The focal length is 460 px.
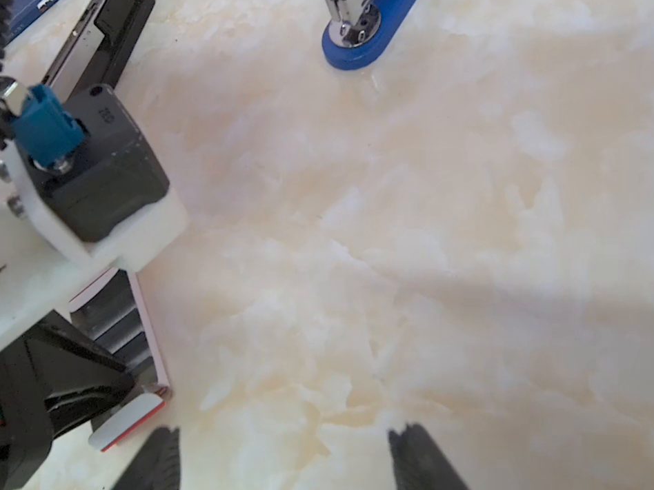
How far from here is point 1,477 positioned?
4.82 inches

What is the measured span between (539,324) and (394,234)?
6.2cm

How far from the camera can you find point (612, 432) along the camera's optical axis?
16.4 centimetres

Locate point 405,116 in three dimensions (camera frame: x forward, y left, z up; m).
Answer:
(0.224, -0.037, 0.059)

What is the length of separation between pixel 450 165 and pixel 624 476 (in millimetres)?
116

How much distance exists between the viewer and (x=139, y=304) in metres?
0.234

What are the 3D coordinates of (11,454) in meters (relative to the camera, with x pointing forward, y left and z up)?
(0.126, 0.087, -0.053)

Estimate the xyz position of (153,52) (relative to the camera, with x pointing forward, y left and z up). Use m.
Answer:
(0.306, 0.124, 0.128)

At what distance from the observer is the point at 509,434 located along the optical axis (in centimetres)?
17.3

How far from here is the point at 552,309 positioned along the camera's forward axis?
0.589ft

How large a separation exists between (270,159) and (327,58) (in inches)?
2.40

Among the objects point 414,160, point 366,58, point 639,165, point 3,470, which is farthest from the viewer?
point 366,58

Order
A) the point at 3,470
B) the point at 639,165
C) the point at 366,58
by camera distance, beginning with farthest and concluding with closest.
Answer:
the point at 366,58, the point at 639,165, the point at 3,470

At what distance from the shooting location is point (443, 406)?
181 millimetres

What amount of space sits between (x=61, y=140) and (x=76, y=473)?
17.2cm

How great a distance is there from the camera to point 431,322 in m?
0.192

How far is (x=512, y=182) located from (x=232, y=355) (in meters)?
0.140

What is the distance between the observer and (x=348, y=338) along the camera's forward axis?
20.0cm

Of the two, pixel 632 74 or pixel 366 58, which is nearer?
pixel 632 74

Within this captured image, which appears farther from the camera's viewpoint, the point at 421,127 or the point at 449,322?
the point at 421,127

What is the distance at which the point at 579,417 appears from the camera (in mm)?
168

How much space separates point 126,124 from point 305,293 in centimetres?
11.3
